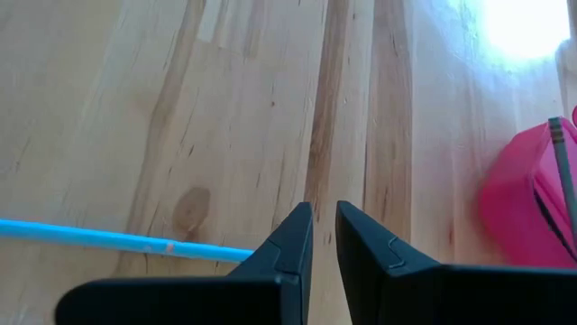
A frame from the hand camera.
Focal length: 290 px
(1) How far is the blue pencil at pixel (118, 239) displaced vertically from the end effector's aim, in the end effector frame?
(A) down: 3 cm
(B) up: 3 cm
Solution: (A)
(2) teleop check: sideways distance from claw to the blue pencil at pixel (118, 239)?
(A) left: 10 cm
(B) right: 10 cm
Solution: (A)
